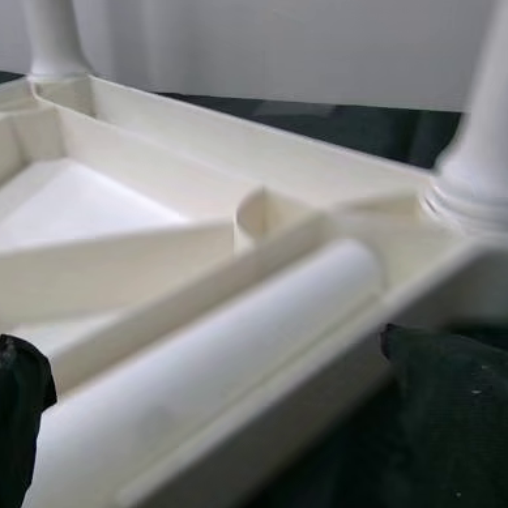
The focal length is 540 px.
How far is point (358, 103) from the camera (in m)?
0.437
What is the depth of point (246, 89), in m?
0.456
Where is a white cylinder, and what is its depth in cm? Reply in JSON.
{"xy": [58, 59], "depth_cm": 38.5}
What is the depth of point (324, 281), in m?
0.181
